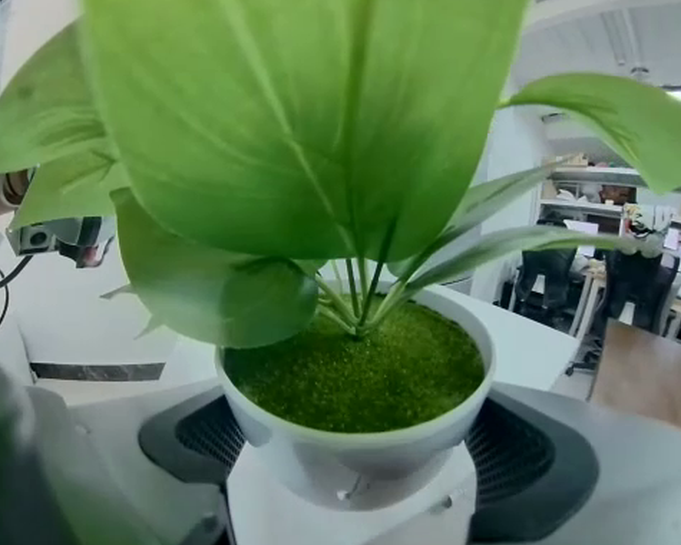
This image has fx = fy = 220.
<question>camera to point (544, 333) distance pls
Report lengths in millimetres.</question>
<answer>293 mm.</answer>
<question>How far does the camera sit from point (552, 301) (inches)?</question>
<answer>52 in.</answer>
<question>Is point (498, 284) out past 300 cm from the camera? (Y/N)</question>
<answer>N.</answer>
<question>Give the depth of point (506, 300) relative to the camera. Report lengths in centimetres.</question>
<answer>205 cm.</answer>
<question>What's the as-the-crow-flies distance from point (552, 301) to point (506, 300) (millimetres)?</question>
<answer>762 mm.</answer>
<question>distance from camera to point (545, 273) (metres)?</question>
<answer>1.34 m.</answer>
